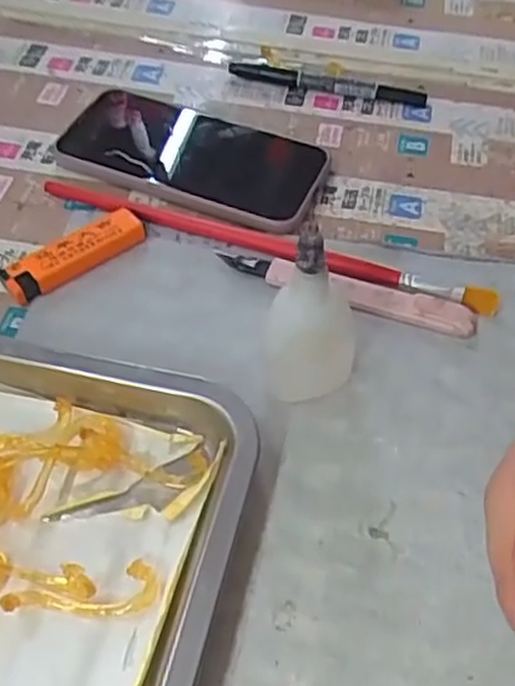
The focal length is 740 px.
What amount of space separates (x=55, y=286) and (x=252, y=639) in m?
0.210

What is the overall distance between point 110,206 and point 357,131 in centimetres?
17.0

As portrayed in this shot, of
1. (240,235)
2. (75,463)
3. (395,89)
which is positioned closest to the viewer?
(75,463)

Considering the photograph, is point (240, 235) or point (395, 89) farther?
point (395, 89)

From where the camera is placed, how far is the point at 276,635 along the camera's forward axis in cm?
29.0

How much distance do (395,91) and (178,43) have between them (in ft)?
0.564

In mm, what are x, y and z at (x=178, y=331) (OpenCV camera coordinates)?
(-41, -6, 386)

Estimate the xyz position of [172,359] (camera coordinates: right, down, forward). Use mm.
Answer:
(-42, 8, 371)

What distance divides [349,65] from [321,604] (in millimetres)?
390

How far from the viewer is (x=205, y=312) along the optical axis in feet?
1.286

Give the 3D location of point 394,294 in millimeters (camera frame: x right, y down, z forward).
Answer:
(73, -26, 390)

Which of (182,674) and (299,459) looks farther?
(299,459)

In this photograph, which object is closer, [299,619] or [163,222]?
[299,619]

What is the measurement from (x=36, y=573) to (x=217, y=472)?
0.273ft

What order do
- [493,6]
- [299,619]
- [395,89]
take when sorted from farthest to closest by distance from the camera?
[493,6] → [395,89] → [299,619]

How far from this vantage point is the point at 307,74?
520mm

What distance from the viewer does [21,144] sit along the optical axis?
48.2 cm

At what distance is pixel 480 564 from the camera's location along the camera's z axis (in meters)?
0.305

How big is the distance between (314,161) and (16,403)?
23.2 cm

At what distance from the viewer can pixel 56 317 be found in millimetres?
388

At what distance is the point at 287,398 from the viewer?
35.6 cm

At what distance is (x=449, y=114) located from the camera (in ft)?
1.642

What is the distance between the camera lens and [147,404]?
1.152 ft
